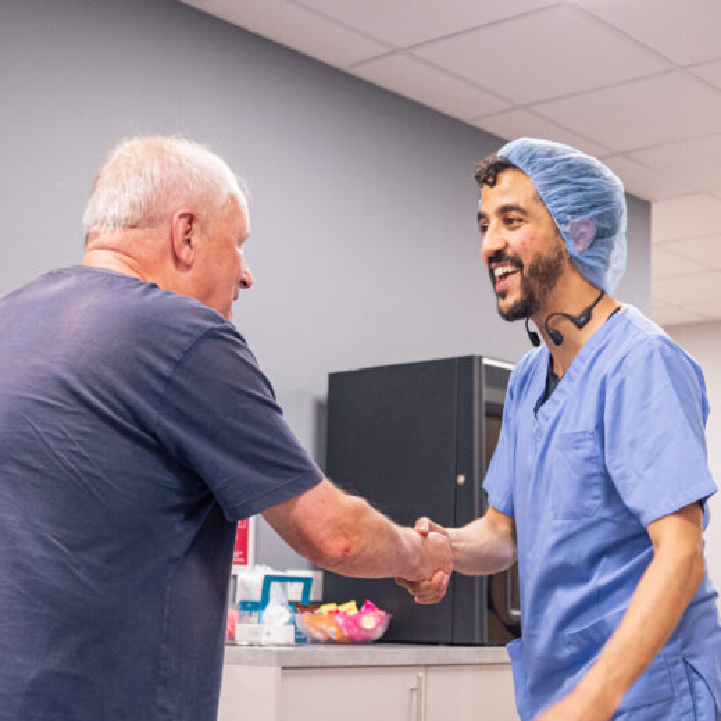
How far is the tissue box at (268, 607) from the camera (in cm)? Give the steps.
Opposite edges: (235, 601), (310, 601)
True size ≈ 19.4 cm
Size in the image = 310 − 235 = 75 px
Focal length ≈ 1190 px
Distance from the camera = focal length × true size ÷ size in the image = 1190 × 19.4 ÷ 75 = 307.8 cm
